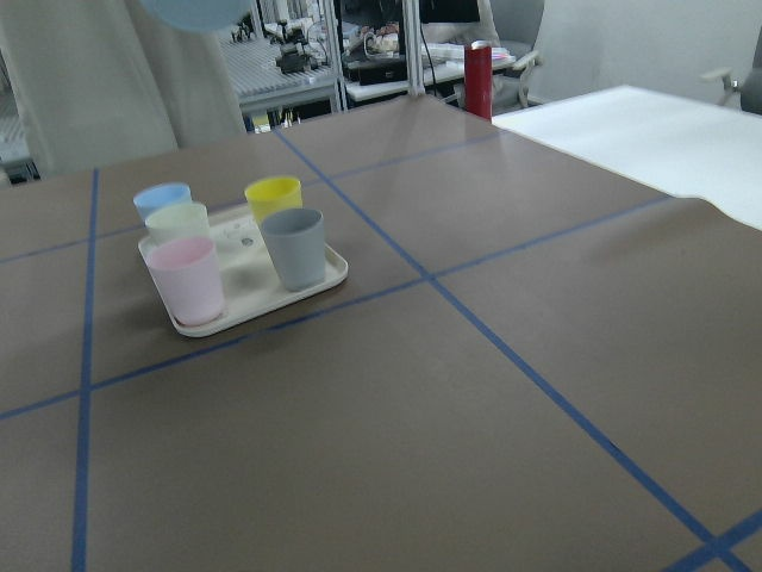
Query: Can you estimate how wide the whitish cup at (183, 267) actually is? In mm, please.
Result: about 68 mm
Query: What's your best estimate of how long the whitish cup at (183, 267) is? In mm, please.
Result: about 105 mm
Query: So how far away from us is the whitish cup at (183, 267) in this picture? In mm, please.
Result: about 595 mm
